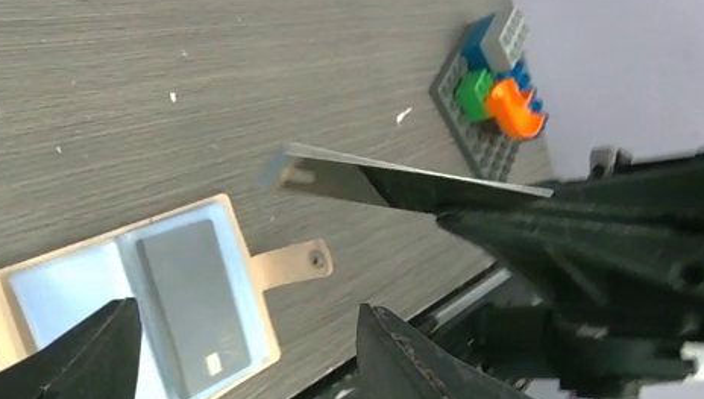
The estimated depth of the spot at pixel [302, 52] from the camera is 456 millimetres.
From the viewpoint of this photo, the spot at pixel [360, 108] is 499 millimetres away.
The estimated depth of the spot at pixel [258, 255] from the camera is 384 millimetres.
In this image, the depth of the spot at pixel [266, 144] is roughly 411 millimetres.
